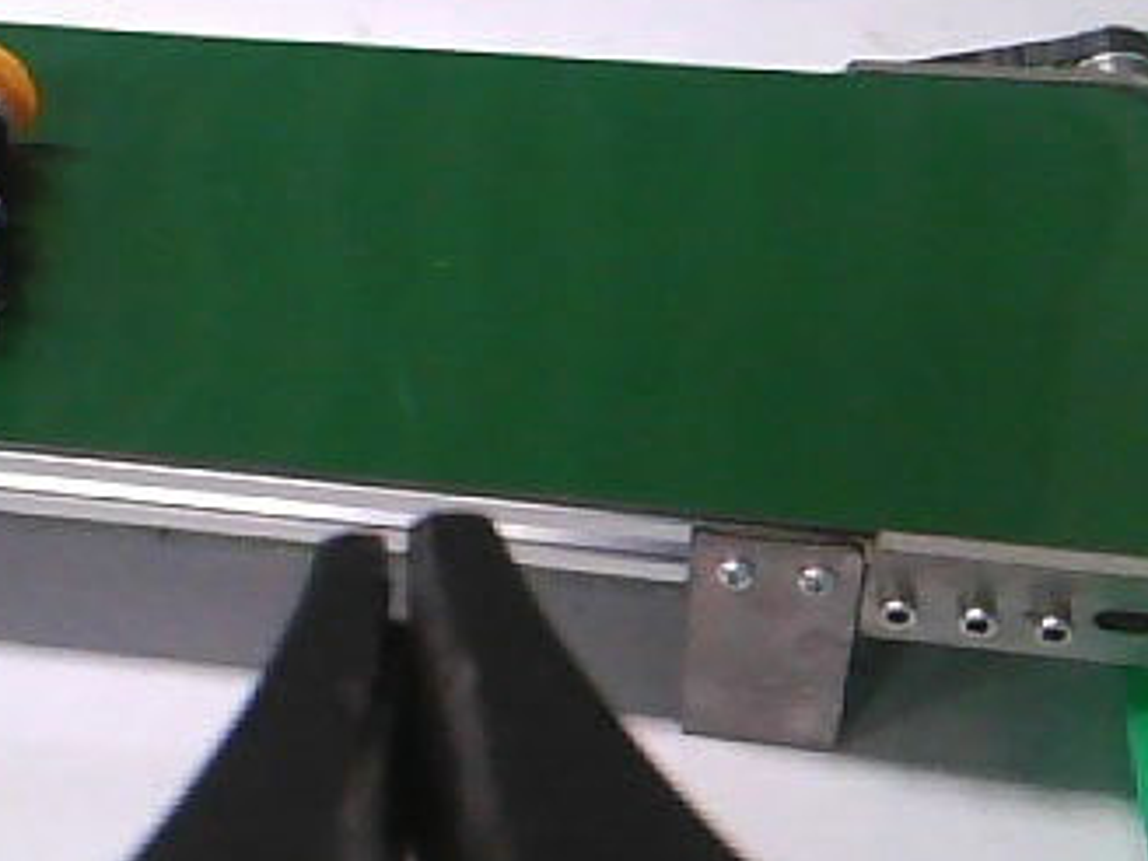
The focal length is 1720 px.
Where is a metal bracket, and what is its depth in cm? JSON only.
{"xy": [768, 596], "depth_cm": 34.9}
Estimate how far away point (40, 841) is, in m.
0.378
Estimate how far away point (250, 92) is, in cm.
45.3
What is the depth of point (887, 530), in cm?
33.7
